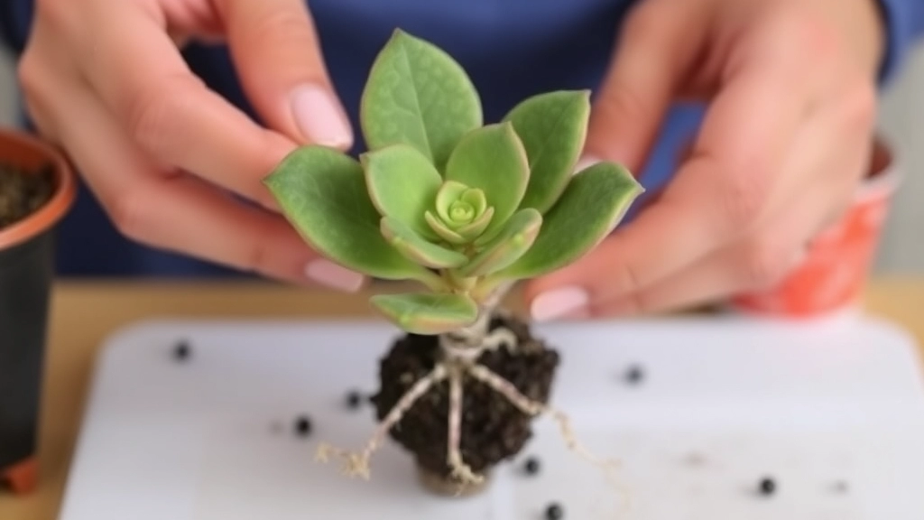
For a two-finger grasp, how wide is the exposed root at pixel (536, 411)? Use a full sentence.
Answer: The estimated width of the exposed root at pixel (536, 411) is 0.3 centimeters.
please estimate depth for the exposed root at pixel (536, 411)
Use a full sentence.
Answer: The exposed root at pixel (536, 411) sits 45.8 centimeters from the camera.
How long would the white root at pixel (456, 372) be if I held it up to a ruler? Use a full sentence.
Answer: End to end, the white root at pixel (456, 372) spans about 5.2 centimeters.
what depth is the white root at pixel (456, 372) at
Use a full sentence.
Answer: Seen from the camera, the white root at pixel (456, 372) lies at a depth of 45.8 centimeters.
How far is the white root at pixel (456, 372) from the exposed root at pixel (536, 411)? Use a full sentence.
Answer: The Euclidean distance from the white root at pixel (456, 372) to the exposed root at pixel (536, 411) measures 2.1 centimeters.
